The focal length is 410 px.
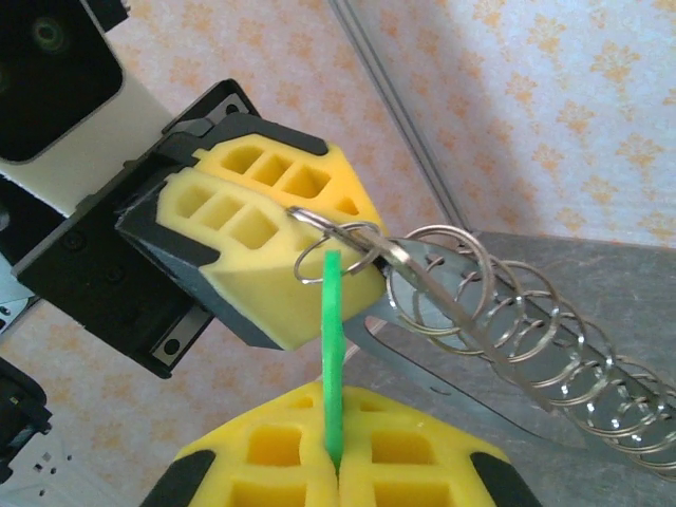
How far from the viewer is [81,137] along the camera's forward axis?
0.401ft

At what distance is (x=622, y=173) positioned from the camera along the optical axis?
586 mm

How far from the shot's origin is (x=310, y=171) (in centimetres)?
11.2

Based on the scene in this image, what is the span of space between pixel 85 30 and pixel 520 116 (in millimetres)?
679

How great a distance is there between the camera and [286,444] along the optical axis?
0.235 feet

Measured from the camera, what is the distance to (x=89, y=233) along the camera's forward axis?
118 mm

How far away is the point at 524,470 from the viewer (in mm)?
454

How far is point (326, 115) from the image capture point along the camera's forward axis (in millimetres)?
822

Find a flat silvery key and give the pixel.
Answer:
[444, 370]

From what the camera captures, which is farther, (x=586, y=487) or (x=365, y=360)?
(x=365, y=360)

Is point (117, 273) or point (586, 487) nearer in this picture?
point (117, 273)

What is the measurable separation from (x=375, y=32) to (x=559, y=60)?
0.376 meters

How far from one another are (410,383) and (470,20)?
1.869ft

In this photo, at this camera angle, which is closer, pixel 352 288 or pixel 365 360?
pixel 352 288

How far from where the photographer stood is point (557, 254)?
2.355ft

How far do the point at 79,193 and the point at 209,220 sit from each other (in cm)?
5.8

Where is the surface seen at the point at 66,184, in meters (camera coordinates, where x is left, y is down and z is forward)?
(0.085, -0.020, 0.126)

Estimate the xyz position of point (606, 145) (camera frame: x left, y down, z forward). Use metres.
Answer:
(-0.374, -0.148, 0.578)
